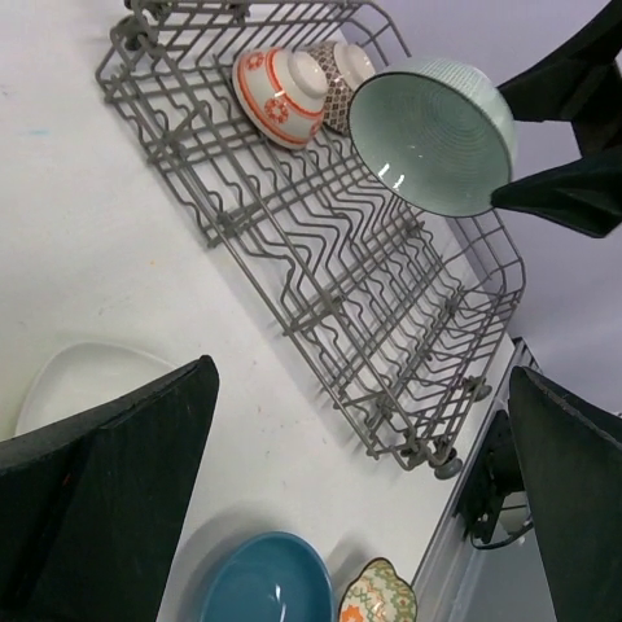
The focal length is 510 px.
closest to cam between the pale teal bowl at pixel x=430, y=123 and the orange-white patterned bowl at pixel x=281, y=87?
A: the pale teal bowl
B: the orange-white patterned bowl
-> A: the pale teal bowl
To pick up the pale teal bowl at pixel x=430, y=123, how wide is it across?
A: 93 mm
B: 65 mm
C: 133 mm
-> A: 93 mm
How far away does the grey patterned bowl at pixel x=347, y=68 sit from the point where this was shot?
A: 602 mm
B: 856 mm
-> A: 602 mm
